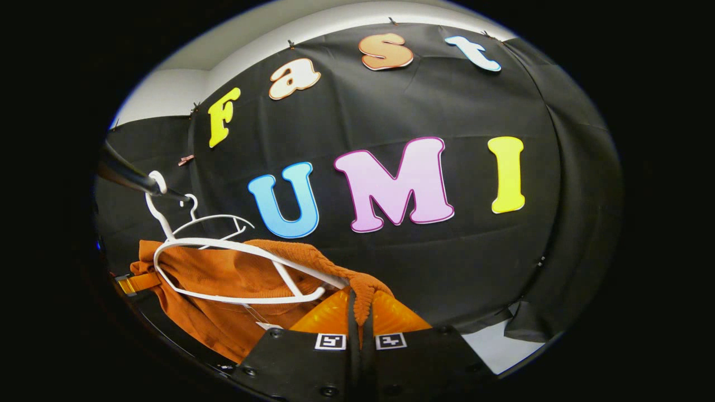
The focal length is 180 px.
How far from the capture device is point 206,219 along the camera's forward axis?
73.1cm

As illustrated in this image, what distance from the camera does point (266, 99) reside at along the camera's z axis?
0.545 m

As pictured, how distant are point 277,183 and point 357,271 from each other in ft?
1.632

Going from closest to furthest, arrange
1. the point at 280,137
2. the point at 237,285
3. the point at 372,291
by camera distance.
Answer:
the point at 372,291 < the point at 237,285 < the point at 280,137

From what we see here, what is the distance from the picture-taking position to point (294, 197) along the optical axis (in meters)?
0.633

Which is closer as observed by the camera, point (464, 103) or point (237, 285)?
point (237, 285)

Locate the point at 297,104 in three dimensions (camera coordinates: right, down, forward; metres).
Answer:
(-0.232, -0.434, 0.540)

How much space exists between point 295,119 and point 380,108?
31.2 cm

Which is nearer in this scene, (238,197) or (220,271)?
(220,271)

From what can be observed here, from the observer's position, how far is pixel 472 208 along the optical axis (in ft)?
1.698

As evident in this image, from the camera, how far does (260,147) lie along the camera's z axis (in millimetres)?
603

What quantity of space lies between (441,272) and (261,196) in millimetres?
801

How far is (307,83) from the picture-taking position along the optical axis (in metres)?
0.511

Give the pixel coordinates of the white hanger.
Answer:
[234, 268]

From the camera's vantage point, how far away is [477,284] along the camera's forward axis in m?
0.596

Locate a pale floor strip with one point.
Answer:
(491, 340)

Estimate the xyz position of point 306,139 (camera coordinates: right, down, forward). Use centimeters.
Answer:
(-18.6, -26.5, 57.3)

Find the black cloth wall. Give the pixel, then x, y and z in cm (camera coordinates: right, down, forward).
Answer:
(447,268), at (34.0, 27.4, 59.0)

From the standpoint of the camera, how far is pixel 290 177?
615 millimetres

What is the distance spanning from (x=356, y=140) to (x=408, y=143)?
0.166 metres
